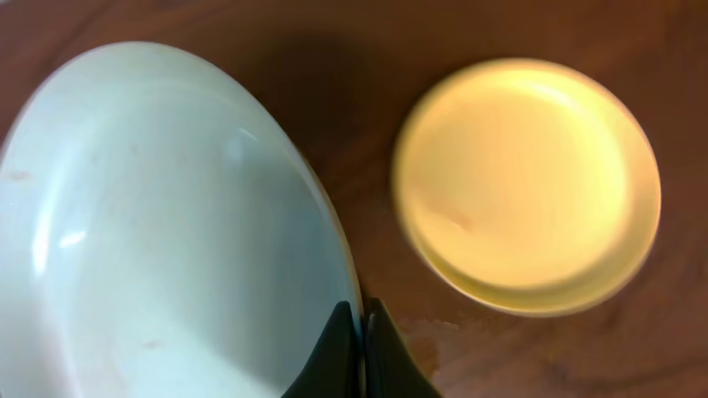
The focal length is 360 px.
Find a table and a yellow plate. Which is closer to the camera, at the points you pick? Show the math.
Table: at (685, 354), depth ≈ 24.7 cm
Yellow plate: at (531, 181), depth ≈ 28.0 cm
Compare the depths: 24.7 < 28.0
Answer: table
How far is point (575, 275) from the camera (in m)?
0.263
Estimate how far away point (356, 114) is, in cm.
30.6
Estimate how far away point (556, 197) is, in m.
0.276
